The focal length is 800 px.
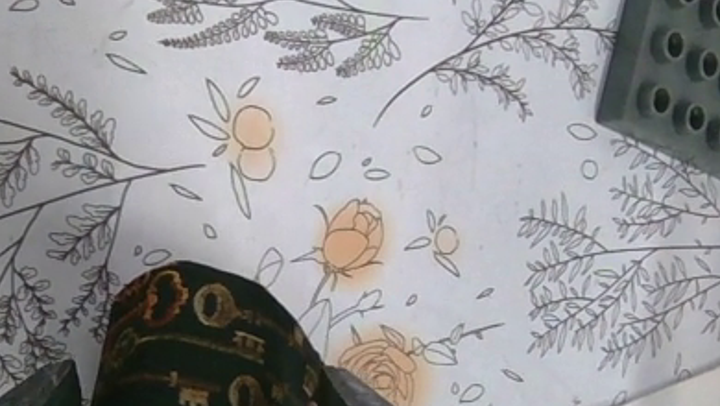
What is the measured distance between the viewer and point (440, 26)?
0.709 feet

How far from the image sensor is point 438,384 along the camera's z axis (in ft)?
0.72

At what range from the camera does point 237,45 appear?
0.18 meters

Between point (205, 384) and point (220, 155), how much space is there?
0.215 ft

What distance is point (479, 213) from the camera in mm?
225

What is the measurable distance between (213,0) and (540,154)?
0.10 m

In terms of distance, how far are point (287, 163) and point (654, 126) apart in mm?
115

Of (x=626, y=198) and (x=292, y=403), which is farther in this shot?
(x=626, y=198)

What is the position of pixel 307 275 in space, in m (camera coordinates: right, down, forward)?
(-0.013, 0.018, 0.195)

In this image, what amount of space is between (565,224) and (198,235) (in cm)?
11.5

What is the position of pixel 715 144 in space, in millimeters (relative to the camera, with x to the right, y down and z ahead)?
(102, -16, 261)

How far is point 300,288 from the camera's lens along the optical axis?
0.636 ft

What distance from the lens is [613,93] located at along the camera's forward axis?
0.812 feet

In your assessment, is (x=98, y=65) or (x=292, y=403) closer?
(x=292, y=403)

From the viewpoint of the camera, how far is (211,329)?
13.7 cm

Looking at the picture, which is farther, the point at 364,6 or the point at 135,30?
the point at 364,6

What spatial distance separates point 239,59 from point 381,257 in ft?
0.20

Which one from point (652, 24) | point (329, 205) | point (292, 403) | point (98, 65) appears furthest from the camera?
point (652, 24)

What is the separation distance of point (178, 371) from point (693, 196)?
19.8cm

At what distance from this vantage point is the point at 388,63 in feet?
0.68

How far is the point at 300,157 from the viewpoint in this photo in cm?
19.3

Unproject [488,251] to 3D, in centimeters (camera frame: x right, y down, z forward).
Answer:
(3.4, 1.4, 22.7)

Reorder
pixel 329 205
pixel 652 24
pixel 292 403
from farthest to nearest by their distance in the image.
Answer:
1. pixel 652 24
2. pixel 329 205
3. pixel 292 403
